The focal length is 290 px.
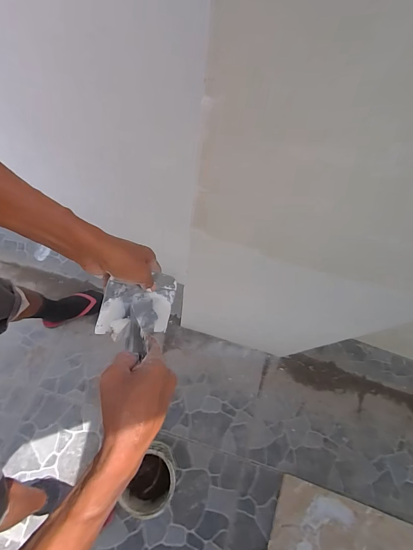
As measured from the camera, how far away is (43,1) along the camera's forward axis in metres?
0.39

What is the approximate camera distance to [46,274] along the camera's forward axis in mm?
1121

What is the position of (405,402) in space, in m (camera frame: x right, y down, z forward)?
(0.755, 0.482, 1.095)

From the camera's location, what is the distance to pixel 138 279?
36.7 cm

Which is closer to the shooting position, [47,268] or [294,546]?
[294,546]

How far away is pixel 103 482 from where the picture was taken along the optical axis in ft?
0.82

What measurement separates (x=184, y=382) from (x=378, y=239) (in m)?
0.87

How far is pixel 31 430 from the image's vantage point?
0.95 m

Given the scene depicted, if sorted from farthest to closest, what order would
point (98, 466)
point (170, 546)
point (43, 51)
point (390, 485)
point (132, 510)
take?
point (390, 485), point (170, 546), point (132, 510), point (43, 51), point (98, 466)

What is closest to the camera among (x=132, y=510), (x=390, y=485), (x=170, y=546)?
(x=132, y=510)

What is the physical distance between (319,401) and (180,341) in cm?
56.3

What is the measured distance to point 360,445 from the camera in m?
1.02

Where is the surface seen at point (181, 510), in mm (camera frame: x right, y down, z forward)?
(-78, 742, 909)

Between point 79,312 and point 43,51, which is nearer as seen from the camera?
point 43,51

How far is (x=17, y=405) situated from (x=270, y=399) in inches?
34.40

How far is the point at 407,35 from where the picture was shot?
0.578 ft

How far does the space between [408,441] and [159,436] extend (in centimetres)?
89.4

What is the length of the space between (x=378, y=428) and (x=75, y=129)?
1.31 m

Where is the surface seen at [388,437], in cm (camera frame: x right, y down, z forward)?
(65.9, 58.8, 104.4)

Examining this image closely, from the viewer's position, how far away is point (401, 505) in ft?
3.16

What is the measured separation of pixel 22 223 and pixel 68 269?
901mm

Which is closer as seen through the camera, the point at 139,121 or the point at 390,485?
the point at 139,121

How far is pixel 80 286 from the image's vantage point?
111.6cm
